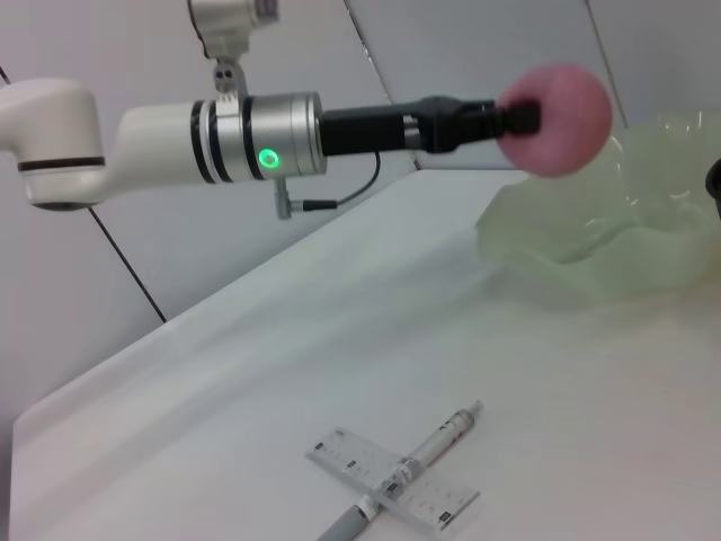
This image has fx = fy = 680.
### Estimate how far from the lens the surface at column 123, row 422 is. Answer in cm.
62.6 cm

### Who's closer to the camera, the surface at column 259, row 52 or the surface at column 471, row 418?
the surface at column 471, row 418

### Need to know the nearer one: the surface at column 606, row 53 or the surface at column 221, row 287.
the surface at column 606, row 53

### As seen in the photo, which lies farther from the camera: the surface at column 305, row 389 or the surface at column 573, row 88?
the surface at column 305, row 389

